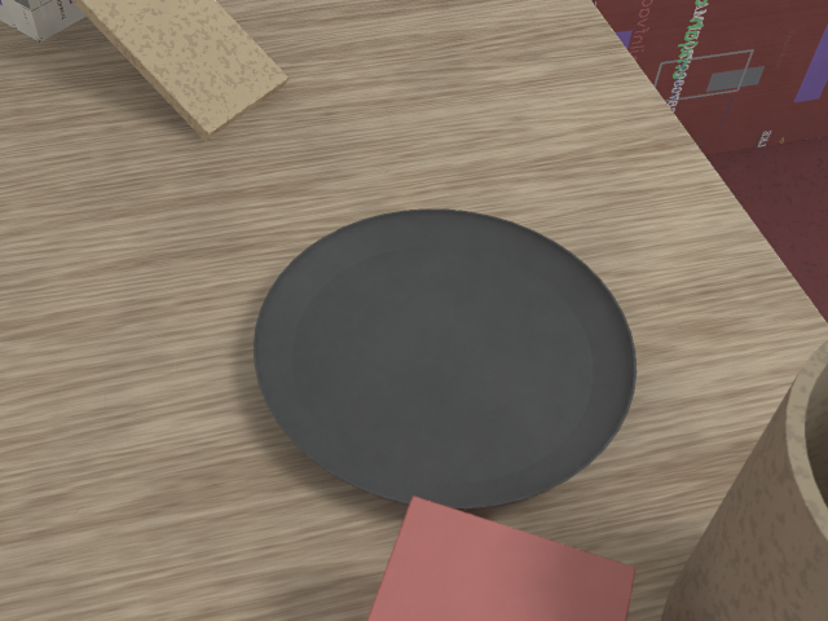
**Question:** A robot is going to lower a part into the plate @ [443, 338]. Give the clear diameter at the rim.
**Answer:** 15.6cm

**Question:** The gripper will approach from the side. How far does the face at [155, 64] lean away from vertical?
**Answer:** 62°

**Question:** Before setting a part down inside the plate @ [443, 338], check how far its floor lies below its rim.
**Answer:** 0.9cm

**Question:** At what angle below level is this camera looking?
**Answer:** 49°

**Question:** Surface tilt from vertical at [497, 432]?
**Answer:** 90°

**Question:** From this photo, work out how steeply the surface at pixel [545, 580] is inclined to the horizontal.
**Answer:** 0°

